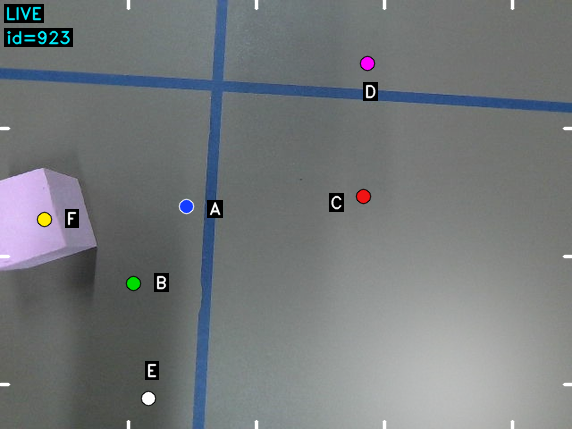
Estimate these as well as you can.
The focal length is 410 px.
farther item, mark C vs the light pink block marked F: Mark C
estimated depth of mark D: 392 millimetres
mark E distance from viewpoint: 357 millimetres
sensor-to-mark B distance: 363 millimetres
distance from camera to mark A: 371 millimetres
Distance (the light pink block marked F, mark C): 263 millimetres
